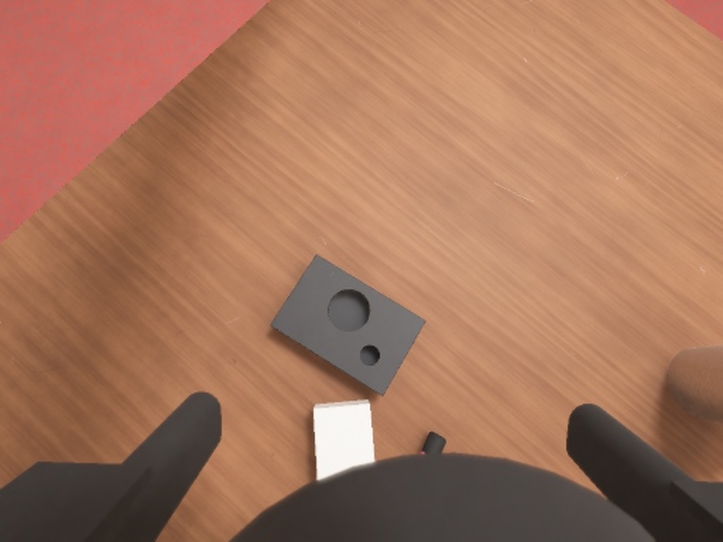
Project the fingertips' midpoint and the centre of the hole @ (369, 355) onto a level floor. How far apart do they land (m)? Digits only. 0.015
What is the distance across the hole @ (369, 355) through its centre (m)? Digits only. 0.012
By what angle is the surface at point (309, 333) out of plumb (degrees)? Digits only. 90
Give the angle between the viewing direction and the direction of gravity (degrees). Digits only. 11
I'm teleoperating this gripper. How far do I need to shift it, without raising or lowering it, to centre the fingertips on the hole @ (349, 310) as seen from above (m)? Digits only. 0.044
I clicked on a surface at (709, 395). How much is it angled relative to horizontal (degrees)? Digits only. 87
